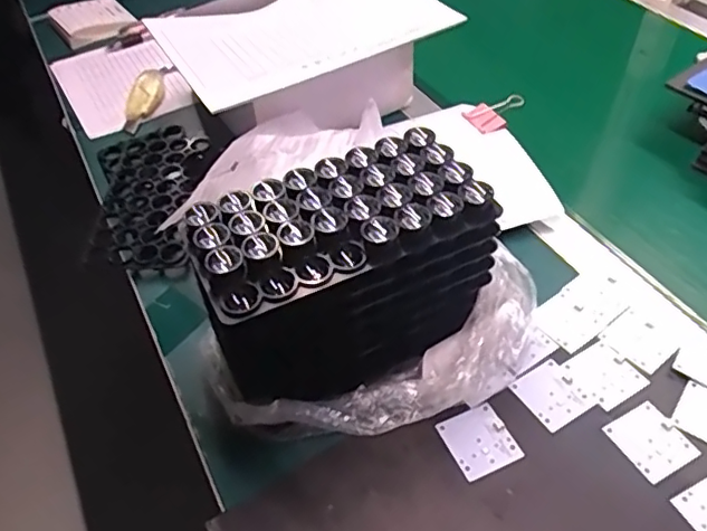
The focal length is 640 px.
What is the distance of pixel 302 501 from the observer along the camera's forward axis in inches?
17.03

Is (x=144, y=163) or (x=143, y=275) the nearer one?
(x=143, y=275)

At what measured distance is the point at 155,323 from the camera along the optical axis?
54.6cm

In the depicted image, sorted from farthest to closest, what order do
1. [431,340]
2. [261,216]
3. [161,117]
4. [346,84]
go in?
1. [161,117]
2. [346,84]
3. [431,340]
4. [261,216]

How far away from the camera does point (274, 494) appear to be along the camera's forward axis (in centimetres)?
43.8

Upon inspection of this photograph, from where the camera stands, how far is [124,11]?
2.680ft

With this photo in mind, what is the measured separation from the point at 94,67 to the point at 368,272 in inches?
21.68

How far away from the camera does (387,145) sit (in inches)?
17.63

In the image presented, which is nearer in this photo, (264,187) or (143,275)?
(264,187)

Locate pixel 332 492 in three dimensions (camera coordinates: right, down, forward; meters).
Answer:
(-0.014, 0.154, 0.435)

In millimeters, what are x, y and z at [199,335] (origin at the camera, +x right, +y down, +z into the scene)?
(-126, 58, 522)

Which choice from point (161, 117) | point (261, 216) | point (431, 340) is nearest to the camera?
point (261, 216)

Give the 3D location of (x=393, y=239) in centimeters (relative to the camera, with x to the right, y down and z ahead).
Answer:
(2.5, -1.6, 39.3)

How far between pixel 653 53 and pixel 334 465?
0.78 metres

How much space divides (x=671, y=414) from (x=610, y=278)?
0.406 ft

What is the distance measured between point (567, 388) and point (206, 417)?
26.9 cm

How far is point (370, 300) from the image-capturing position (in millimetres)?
416

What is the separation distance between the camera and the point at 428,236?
1.321 feet

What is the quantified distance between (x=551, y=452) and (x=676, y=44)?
2.297 feet

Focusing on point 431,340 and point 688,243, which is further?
point 688,243

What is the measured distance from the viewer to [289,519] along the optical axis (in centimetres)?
42.5

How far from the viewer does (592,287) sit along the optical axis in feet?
1.75
